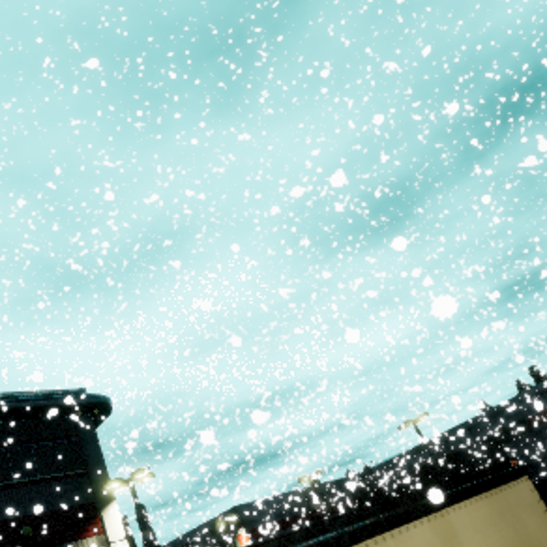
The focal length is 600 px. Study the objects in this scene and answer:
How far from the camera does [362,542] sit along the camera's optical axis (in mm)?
4337

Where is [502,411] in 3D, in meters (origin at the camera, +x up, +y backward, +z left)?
(-14.45, -63.48, -23.03)

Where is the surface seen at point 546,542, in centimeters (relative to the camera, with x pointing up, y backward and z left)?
(-278, -629, -274)

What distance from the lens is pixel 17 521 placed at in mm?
22999

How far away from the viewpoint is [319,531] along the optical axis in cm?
417

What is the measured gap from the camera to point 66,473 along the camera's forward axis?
2577cm

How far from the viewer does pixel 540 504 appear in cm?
672

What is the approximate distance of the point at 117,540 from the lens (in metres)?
25.3

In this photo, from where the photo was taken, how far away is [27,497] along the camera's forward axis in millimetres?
23867

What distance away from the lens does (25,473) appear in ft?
80.6

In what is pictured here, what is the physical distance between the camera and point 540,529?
638 cm

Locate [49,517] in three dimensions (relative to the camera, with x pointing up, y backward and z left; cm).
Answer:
(-1047, -2402, 961)
